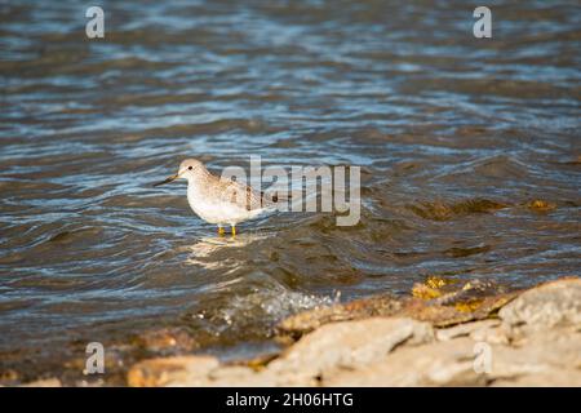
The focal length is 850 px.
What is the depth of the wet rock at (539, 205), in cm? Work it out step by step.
Endpoints: (526, 204), (556, 206)
Real size ≈ 36.2 cm
Apparent size = √((556 − 526)² + (206 − 204)²) = 30 px
Distance = focal length × real size ÷ apparent size = 850 × 36.2 ÷ 30 = 1025.7 cm
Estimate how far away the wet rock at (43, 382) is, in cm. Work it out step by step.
Endpoints: (20, 384), (62, 384)
Real size ≈ 31.1 cm
Apparent size = 62 − 20 = 42 px
Distance = focal length × real size ÷ apparent size = 850 × 31.1 ÷ 42 = 629.4 cm
